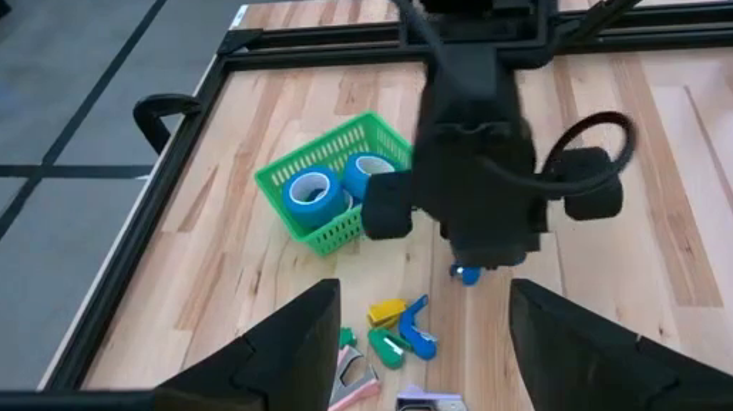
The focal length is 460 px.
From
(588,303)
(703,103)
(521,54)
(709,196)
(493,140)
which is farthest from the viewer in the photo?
(703,103)

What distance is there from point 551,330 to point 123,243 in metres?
0.537

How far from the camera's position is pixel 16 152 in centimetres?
210.2

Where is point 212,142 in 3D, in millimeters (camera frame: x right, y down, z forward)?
(-204, -83, 624)

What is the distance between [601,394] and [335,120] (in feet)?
1.857

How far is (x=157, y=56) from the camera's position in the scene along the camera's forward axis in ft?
7.871

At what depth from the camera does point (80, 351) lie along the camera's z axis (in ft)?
1.468

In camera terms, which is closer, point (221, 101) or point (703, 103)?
point (703, 103)

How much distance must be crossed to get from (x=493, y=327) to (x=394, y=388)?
0.102 metres

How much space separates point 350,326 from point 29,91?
2.688m

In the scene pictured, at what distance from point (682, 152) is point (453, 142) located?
1.335 ft

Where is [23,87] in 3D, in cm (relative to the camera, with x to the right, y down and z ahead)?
(-175.5, -60.4, 243.0)

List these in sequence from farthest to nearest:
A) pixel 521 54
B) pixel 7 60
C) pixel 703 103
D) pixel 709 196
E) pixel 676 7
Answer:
pixel 7 60, pixel 676 7, pixel 703 103, pixel 709 196, pixel 521 54

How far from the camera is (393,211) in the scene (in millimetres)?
347

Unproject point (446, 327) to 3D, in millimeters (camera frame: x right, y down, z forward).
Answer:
(73, 111, 413)

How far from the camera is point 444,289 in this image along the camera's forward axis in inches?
17.17

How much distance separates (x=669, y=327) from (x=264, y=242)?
39.8 centimetres

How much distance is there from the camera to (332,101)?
0.636 m

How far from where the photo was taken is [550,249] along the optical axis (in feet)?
1.451

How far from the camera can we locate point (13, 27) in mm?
2862

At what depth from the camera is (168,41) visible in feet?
8.109

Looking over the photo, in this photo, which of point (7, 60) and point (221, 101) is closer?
point (221, 101)
